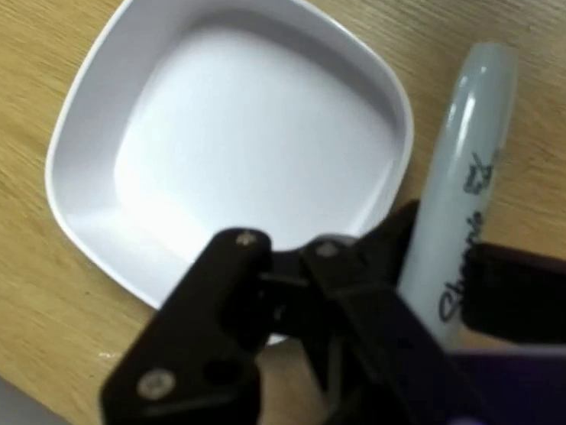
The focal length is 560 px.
the marker span across - 1.6cm
range to the marker - 14.1cm
